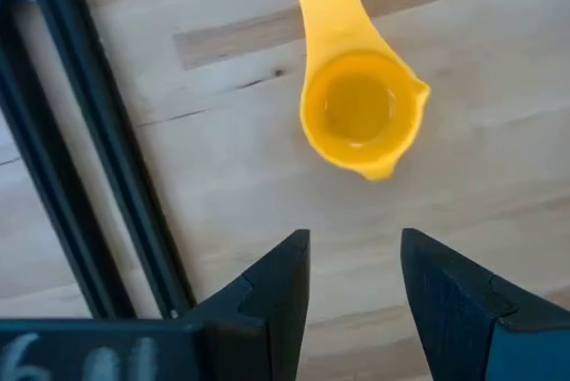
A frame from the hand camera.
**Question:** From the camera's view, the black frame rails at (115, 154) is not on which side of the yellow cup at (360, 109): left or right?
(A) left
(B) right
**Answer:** (B)

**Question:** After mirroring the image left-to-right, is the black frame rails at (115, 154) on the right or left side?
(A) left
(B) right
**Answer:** (B)

